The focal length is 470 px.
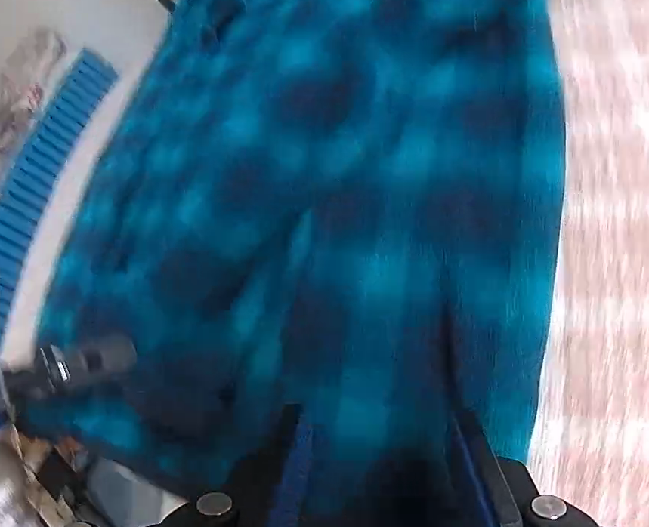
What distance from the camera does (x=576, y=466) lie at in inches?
4.41

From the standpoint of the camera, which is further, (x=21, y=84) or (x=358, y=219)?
(x=21, y=84)

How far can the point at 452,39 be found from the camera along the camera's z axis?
212 mm

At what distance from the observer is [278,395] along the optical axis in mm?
169

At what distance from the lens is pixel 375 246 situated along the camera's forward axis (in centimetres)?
17.3

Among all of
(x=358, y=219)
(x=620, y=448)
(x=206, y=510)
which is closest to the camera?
(x=206, y=510)

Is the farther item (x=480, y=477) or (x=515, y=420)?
(x=515, y=420)

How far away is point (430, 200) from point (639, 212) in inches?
3.11

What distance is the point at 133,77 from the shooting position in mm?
717

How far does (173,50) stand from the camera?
44.3cm

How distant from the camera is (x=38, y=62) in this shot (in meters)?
1.772

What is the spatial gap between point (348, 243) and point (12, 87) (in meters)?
2.278

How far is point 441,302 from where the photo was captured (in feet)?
0.499

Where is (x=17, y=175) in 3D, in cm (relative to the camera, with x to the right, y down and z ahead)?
(-136.6, -40.6, 170.2)

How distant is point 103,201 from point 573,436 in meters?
0.373

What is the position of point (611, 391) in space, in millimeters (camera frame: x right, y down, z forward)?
(86, 38, 116)

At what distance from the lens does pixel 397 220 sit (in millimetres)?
175

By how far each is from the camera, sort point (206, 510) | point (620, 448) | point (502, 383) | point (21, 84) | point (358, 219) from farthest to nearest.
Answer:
point (21, 84) > point (358, 219) > point (502, 383) > point (620, 448) > point (206, 510)

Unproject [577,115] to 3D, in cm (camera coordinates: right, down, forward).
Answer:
(10.3, -6.3, 16.4)

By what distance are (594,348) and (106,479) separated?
907mm

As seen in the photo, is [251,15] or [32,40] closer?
[251,15]

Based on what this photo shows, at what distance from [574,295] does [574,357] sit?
0.021m

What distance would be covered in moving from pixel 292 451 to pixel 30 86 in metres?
2.356
